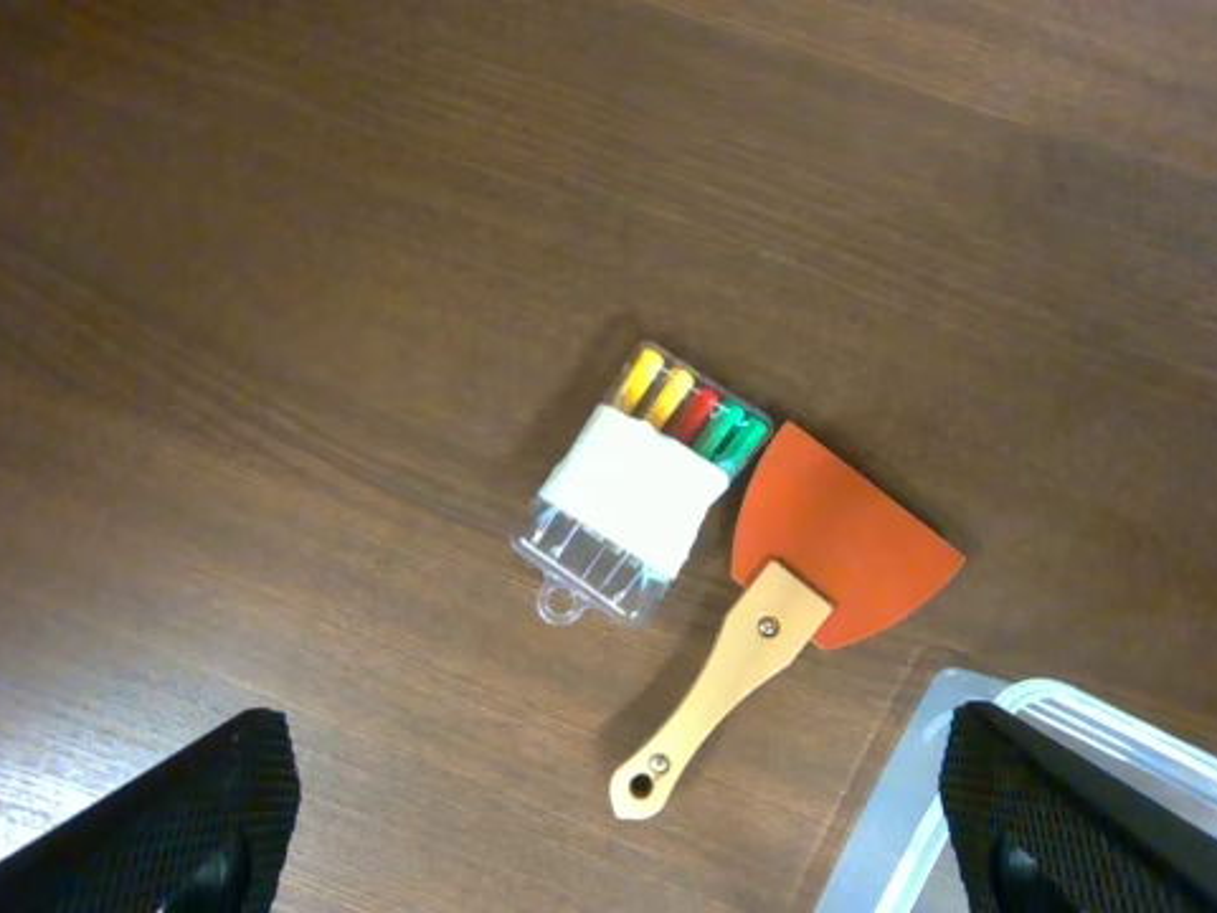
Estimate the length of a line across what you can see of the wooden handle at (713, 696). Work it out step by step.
Real size ≈ 12.9 cm
Edges: (619, 817), (802, 584)
Size in the image = sqrt((802 - 619)^2 + (817 - 584)^2) = 296 px
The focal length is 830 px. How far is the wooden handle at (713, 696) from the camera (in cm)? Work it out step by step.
Distance from the camera = focal length * real size / size in the image = 830 * 12.9 / 296 = 36.2 cm
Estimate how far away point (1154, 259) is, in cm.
37.9
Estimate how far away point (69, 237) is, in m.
0.413
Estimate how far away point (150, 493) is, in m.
0.397
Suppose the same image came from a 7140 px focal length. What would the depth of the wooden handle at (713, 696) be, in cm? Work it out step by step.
Distance from the camera = focal length * real size / size in the image = 7140 * 12.9 / 296 = 311.2 cm
